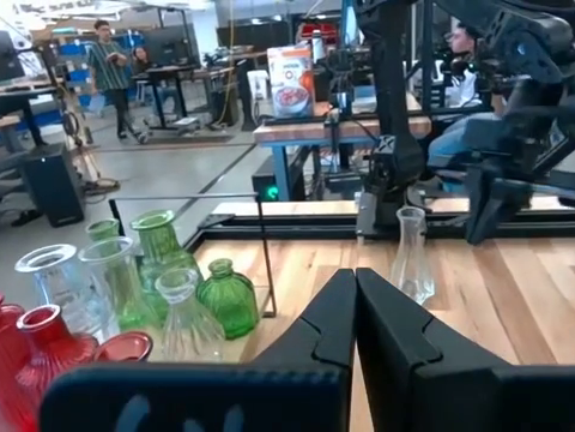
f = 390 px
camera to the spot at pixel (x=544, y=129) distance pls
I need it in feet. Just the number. 1.3
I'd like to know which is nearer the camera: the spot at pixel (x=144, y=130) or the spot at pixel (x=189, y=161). spot at pixel (x=189, y=161)
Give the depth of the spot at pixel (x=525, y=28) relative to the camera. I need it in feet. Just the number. 1.3
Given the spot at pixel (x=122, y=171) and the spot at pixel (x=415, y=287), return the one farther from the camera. spot at pixel (x=122, y=171)
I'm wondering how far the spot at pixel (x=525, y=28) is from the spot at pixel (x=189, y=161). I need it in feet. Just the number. 14.3
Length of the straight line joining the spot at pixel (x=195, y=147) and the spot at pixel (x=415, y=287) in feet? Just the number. 16.3
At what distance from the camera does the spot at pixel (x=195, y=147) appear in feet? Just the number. 17.1
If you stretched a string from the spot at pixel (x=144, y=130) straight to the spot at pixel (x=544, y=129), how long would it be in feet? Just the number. 20.0
